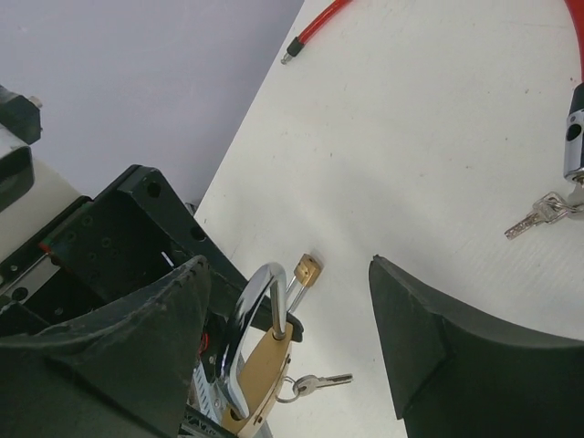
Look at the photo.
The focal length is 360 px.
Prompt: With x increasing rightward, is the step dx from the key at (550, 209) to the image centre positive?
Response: No.

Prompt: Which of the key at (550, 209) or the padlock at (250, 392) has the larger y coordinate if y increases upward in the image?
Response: The key.

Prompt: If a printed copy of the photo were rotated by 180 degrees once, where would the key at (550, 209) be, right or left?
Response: Left.

